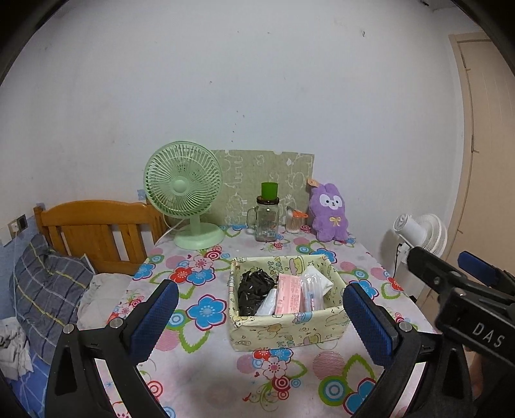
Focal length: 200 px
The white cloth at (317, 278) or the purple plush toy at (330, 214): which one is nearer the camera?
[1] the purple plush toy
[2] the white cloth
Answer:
2
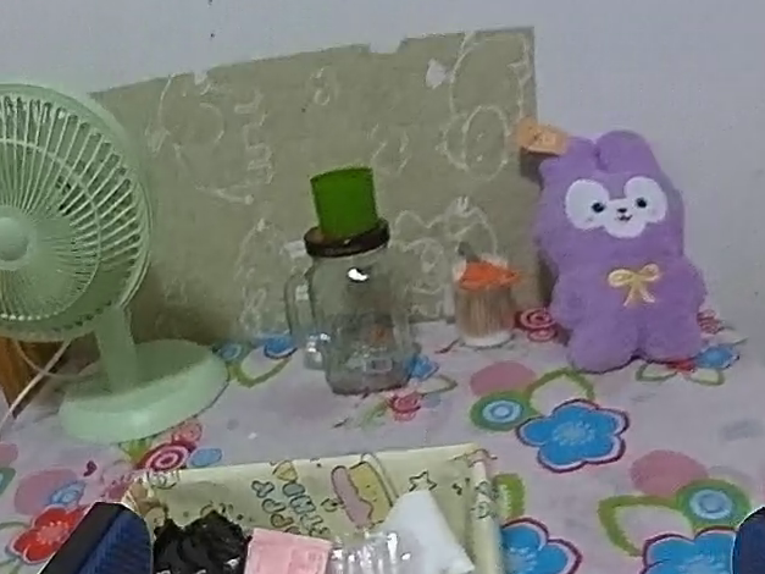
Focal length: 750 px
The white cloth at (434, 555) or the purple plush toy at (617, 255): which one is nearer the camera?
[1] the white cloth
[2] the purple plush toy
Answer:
1
